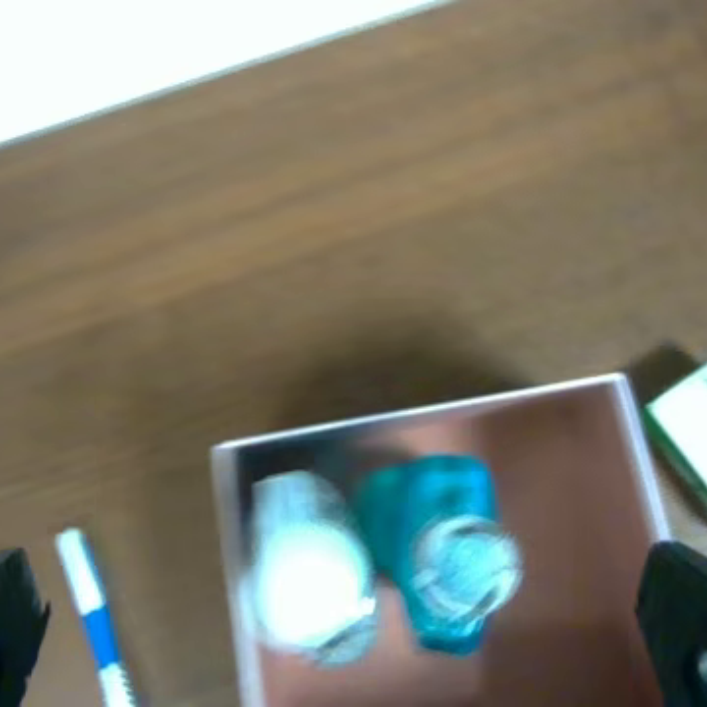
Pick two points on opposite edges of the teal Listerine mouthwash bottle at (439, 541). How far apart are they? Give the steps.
True size ≈ 7.5 cm
Opposite edges: (410, 461), (478, 646)
Apparent size = √((478 - 410)² + (646 - 461)²) = 197 px
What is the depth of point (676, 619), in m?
0.086
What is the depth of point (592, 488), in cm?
36.9
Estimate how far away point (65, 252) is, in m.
0.421
